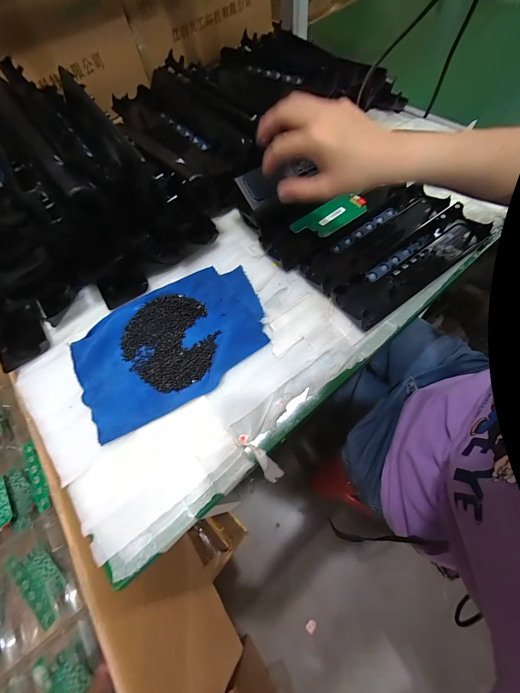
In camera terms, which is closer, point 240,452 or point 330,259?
point 240,452

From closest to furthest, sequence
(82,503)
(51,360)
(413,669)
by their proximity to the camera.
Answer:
1. (82,503)
2. (51,360)
3. (413,669)

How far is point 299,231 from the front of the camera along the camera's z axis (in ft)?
1.43

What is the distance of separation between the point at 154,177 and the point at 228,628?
65.1 centimetres

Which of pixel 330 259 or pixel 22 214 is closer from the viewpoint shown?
pixel 22 214

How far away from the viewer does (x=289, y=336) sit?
365 millimetres

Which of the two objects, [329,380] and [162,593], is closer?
[329,380]

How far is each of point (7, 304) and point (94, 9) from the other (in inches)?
35.68

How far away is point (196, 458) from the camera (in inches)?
12.17

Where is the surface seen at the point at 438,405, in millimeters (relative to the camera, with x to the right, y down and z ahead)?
(239, 79, 385)

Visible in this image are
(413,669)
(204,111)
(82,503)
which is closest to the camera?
(82,503)

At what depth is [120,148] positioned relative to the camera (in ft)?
1.13

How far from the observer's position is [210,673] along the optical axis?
1.142 ft

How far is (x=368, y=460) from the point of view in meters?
0.46

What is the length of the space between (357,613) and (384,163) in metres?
1.12

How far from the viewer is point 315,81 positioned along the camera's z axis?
0.45 meters

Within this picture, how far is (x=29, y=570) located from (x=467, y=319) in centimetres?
133.4

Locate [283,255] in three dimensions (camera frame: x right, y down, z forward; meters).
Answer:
(0.034, -0.130, 0.411)

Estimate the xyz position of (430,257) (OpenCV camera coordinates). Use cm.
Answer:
(23.1, -12.1, 39.0)

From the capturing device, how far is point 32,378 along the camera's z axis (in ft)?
1.19

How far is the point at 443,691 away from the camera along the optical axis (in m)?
0.75

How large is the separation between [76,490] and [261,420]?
0.21 m

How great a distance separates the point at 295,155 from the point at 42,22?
0.94m
